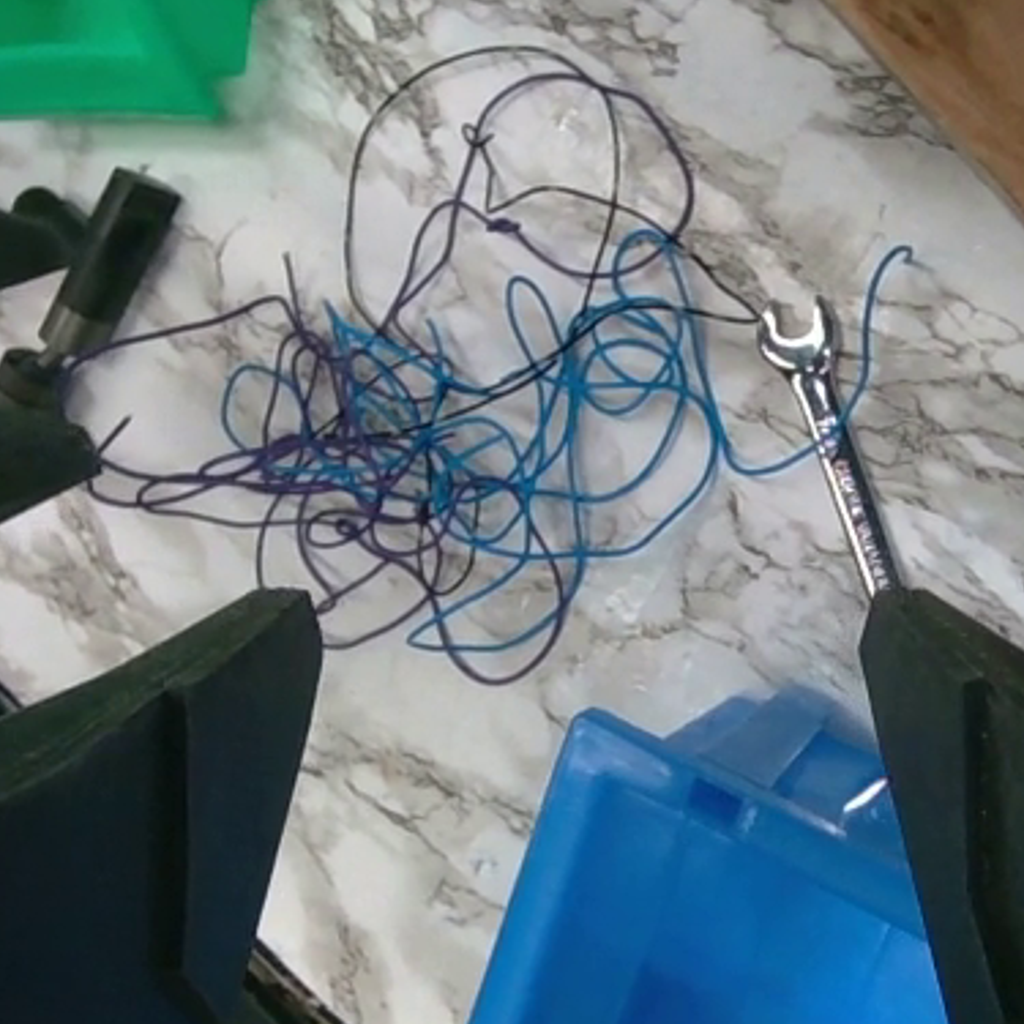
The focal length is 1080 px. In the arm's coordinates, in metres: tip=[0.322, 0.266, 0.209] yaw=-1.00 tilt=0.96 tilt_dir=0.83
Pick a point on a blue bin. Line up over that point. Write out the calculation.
Blue bin: pixel (711, 959)
Where the gripper would land: (822, 561)
Offset right in the picture ~ -0.038 m
Offset up in the picture ~ -0.128 m
Picture right, in the arm's axes = (cos(yaw), sin(yaw)) = (cos(-1.00), sin(-1.00)) = (0.540, -0.841)
Picture up, in the arm's axes = (-sin(yaw), cos(yaw)) = (0.841, 0.540)
Move = offset right * picture right + offset up * picture up = -0.038 * (0.540, -0.841) + (-0.128) * (0.841, 0.540) = (-0.128, -0.037) m
Goal = tip + move = (0.322, 0.266) + (-0.128, -0.037) = (0.194, 0.229) m
Length of the move = sqrt((-0.128)**2 + (-0.037)**2) = 0.133 m
Lined up already (within 0.02 m)? 0.133 >= 0.02, so no
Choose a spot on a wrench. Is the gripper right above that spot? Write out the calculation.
Wrench: pixel (801, 359)
Where the gripper would land: (822, 561)
Offset right in the picture ~ -0.004 m
Offset up in the picture ~ 0.063 m
Picture right, in the arm's axes = (cos(yaw), sin(yaw)) = (cos(-1.00), sin(-1.00)) = (0.540, -0.841)
Picture up, in the arm's axes = (-sin(yaw), cos(yaw)) = (0.841, 0.540)
Move = offset right * picture right + offset up * picture up = -0.004 * (0.540, -0.841) + 0.063 * (0.841, 0.540) = (0.051, 0.037) m
Goal = tip + move = (0.322, 0.266) + (0.051, 0.037) = (0.373, 0.303) m
Length of the move = sqrt(0.051**2 + 0.037**2) = 0.063 m
Lined up (within 0.02 m)? 0.063 >= 0.02, so no
